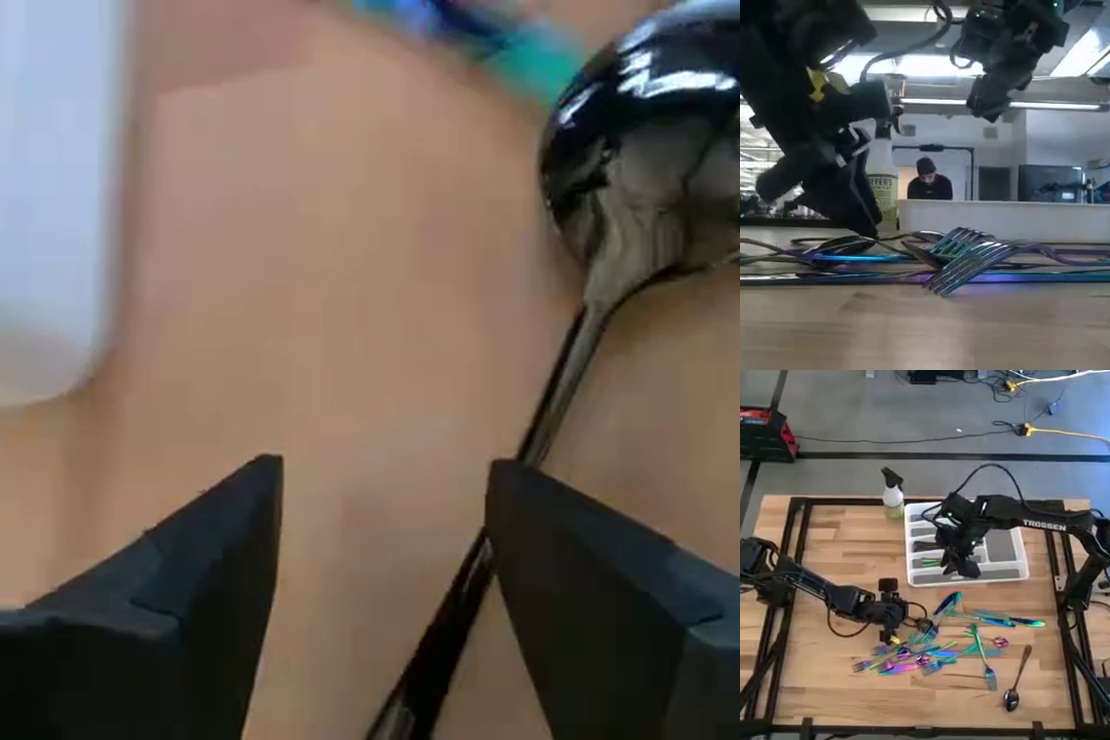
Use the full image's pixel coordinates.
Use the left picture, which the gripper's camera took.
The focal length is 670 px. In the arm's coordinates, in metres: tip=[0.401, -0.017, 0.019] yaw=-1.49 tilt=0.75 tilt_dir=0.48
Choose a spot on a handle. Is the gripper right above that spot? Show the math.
Handle: pixel (473, 596)
Going straight down, the gripper lands at: (413, 506)
Error right in the picture ≈ 0.011 m
Error up in the picture ≈ -0.017 m
Picture right, in the arm's axes = (cos(yaw), sin(yaw)) = (cos(-1.49), sin(-1.49)) = (0.081, -0.997)
Picture up, in the arm's axes = (-sin(yaw), cos(yaw)) = (0.997, 0.081)
Move = error right × picture right + error up × picture up = 0.011 × (0.081, -0.997) + (-0.017) × (0.997, 0.081) = (-0.016, -0.012) m
Goal = tip + move = (0.401, -0.017) + (-0.016, -0.012) = (0.385, -0.029) m
Distance to move = √((-0.016)² + (-0.012)²) = 0.02000 m
Lined up (within 0.02 m)? 0.02000 ≥ 0.02, so no
